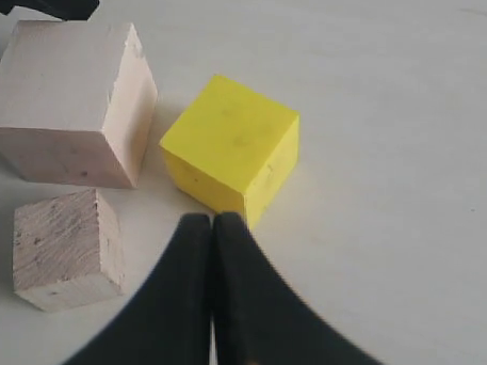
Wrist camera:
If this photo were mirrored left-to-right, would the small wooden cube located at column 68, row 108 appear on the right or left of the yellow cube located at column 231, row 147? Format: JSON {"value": "right"}
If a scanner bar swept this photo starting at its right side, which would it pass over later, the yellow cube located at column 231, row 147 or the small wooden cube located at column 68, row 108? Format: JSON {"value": "the small wooden cube"}
